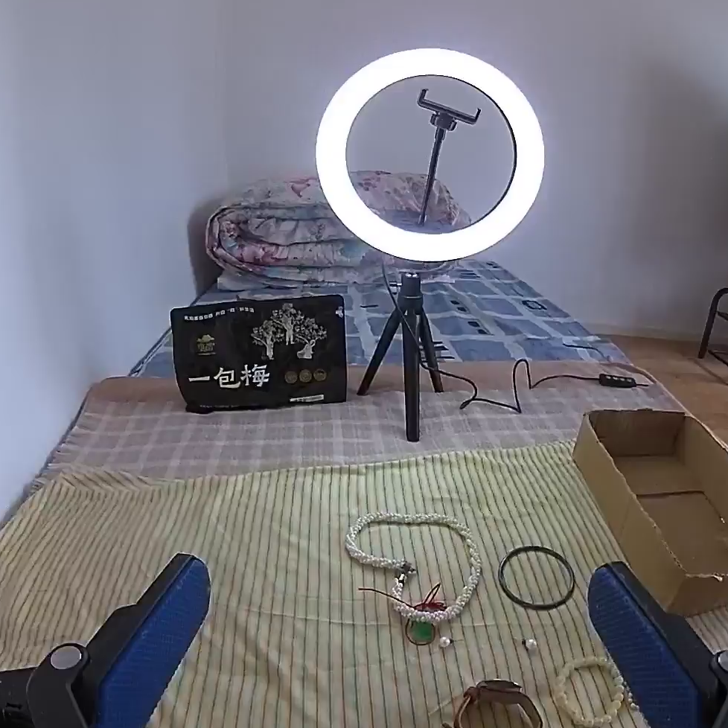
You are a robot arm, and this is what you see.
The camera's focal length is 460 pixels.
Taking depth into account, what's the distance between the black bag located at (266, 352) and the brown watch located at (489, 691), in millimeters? About 478 millimeters, straight-line.
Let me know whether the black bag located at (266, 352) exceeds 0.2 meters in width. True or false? False.
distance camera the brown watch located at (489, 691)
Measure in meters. Close to 0.264 meters.
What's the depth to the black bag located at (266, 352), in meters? It's 0.579 meters away.
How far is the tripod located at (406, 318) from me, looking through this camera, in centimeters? Roughly 54.8 centimeters.
